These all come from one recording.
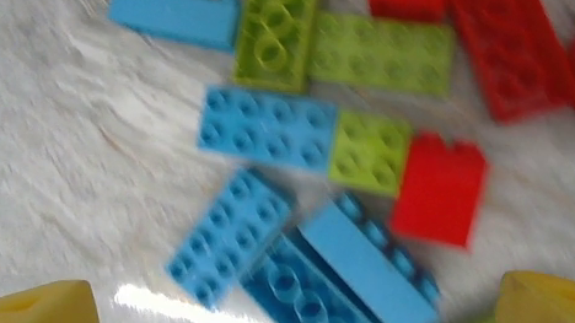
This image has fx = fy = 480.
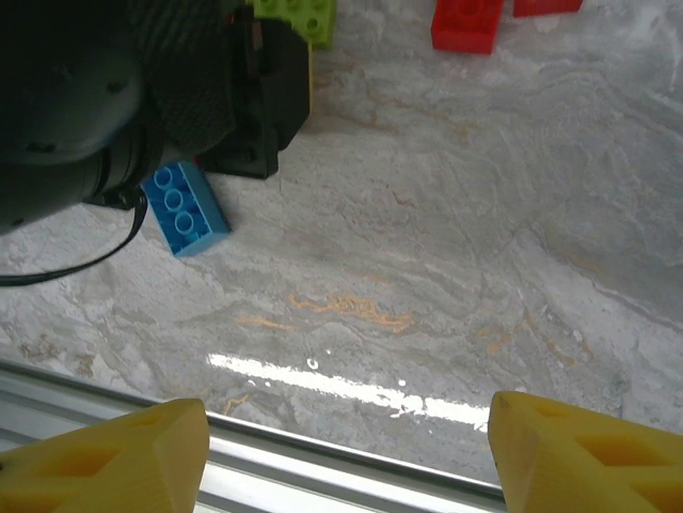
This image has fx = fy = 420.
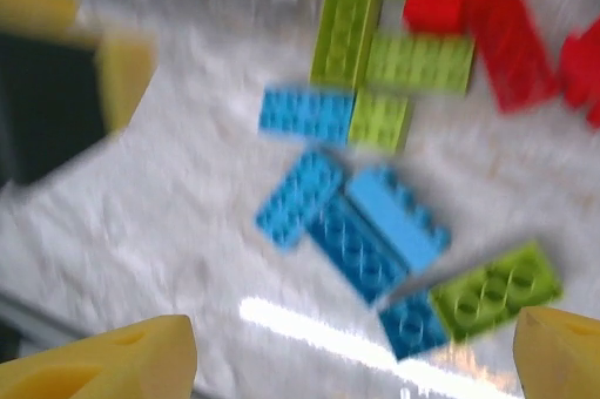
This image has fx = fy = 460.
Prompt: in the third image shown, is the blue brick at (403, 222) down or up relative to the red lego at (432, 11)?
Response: Down

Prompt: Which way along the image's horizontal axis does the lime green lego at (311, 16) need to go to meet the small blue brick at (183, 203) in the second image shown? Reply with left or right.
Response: Left

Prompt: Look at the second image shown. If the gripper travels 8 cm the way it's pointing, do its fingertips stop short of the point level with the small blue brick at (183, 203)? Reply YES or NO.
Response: YES

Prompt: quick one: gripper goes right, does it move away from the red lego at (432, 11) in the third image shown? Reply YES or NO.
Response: NO

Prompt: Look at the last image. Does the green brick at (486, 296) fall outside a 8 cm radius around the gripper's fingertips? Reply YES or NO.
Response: YES

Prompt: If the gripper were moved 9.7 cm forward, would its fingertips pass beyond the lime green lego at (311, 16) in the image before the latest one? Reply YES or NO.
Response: NO

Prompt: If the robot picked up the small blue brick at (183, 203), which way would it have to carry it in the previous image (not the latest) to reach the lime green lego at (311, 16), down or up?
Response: Up

